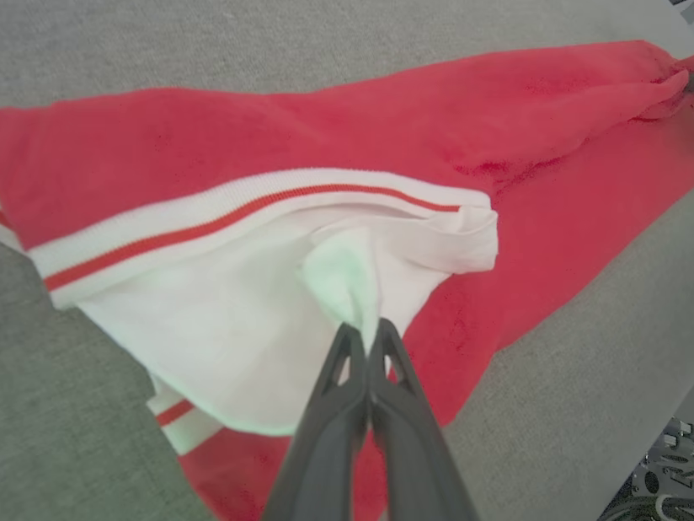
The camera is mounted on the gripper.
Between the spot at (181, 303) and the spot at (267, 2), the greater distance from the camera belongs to the spot at (267, 2).
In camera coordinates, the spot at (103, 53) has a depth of 19.4 cm.
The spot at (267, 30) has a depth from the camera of 23.1 cm.
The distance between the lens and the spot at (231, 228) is 14.9 cm.
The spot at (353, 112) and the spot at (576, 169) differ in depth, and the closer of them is the spot at (353, 112).
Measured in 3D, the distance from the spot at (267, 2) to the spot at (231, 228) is 16.9 cm.
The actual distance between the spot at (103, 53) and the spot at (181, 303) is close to 13.5 cm.
